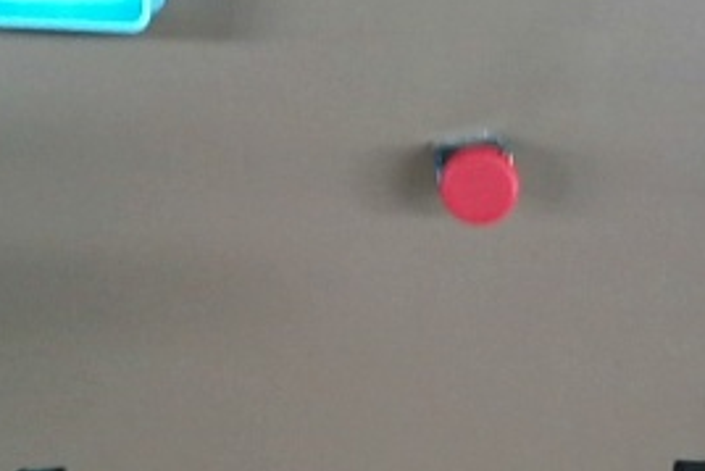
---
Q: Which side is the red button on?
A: right
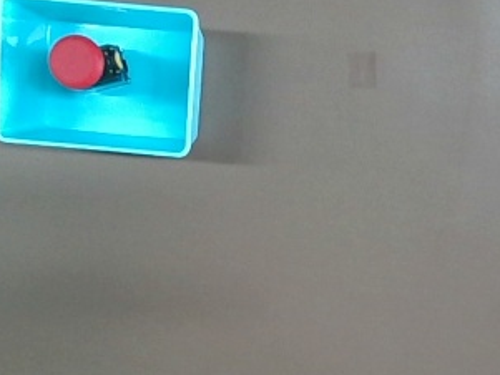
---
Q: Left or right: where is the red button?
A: left
